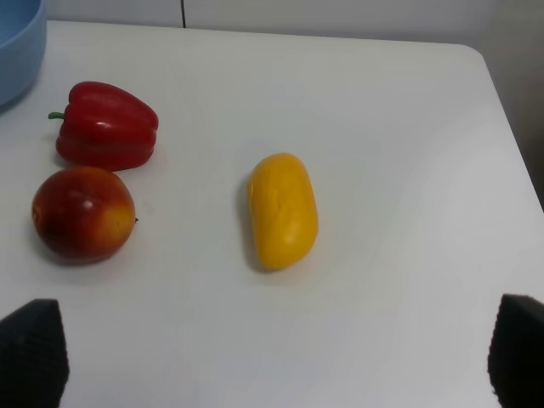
Query: What depth would a depth sensor at the camera report for the point at (79, 87) in metres? Leave out the unit.
Result: 0.473
Query: Is the point at (179, 19) in front of the mango at (282, 210), as seen from the camera? (Y/N)
Result: N
Query: Does the point at (42, 236) appear deeper in the image than the point at (538, 260)? (Y/N)
Result: N
Query: So how far away from us is the point at (433, 14) in this picture in metres? Leave out the unit.
Result: 0.667
Query: Let me check the distance from the point at (433, 14) to the mango at (282, 210). Answer in metres. Leave out the unit.
Result: 0.399
Query: Estimate the camera's range to the point at (335, 37). Answer in metres. Leave out the unit.
Result: 0.683
Query: Check whether the distance from the camera to the point at (66, 286) exceeds 0.96 metres. (Y/N)
Result: N
